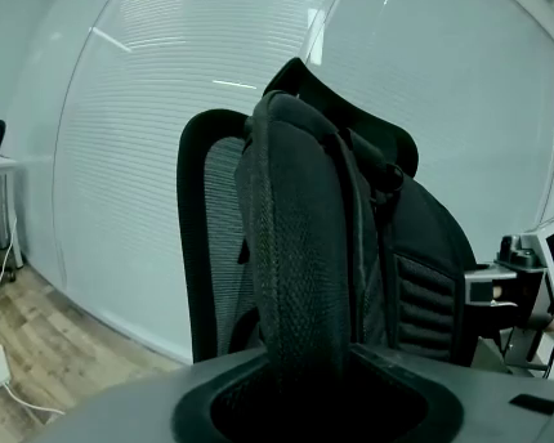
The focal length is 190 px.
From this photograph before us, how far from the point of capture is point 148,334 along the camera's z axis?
32.53 inches

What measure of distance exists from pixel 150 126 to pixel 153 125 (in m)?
0.019

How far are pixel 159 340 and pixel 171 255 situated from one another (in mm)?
508

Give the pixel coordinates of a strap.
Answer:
(295,246)

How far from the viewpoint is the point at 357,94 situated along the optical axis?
52.6 centimetres

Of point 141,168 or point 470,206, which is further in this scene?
point 141,168

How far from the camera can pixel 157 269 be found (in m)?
0.734

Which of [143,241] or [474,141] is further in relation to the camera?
[143,241]

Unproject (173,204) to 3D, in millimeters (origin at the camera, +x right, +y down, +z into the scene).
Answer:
(-365, -67, 674)

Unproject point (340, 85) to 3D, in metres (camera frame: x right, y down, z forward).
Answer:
(0.177, -0.426, 0.530)

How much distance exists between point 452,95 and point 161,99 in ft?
3.315

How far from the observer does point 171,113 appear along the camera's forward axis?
0.630 metres

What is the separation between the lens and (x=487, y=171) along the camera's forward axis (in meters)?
0.473

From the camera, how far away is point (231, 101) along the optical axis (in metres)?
0.587

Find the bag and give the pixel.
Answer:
(419, 272)

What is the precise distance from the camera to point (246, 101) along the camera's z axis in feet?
1.902

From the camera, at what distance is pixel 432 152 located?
509 millimetres

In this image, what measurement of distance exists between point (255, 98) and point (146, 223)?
58.3 centimetres
